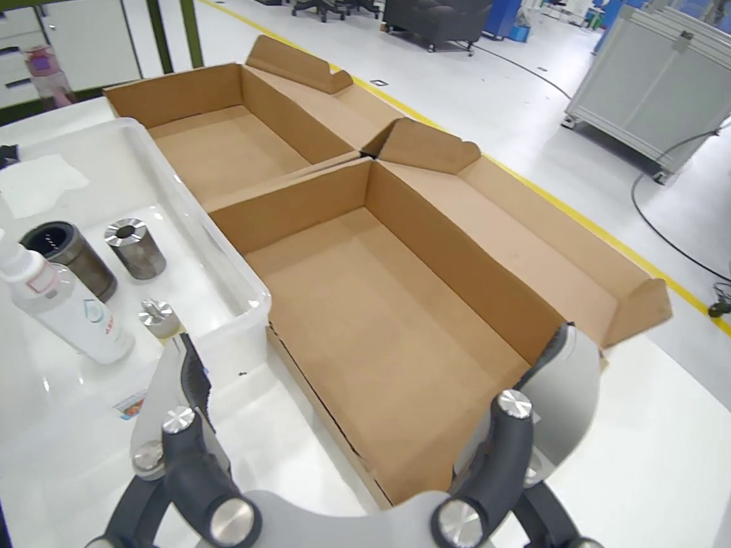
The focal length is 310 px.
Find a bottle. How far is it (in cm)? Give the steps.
Position in the image: (65, 295)
Opposite edges: (35, 319), (70, 271)
Apparent size = sqrt((70 - 35)^2 + (319 - 271)^2) = 59 px
True size ≈ 3.9 cm
Depth = focal length * true size / apparent size = 310 * 3.9 / 59 = 20.5 cm
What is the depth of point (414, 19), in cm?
283.8
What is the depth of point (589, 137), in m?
2.300
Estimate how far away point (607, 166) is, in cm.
205.3
